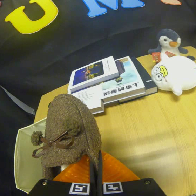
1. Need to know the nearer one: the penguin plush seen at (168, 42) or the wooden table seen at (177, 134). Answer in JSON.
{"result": "wooden table"}
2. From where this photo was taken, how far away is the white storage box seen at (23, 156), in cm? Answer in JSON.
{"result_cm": 29.2}
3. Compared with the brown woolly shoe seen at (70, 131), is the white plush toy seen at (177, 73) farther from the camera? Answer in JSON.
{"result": true}
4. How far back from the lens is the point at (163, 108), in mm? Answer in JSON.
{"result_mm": 361}
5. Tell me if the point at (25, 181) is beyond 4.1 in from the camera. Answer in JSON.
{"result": true}
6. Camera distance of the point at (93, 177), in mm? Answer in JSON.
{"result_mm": 77}
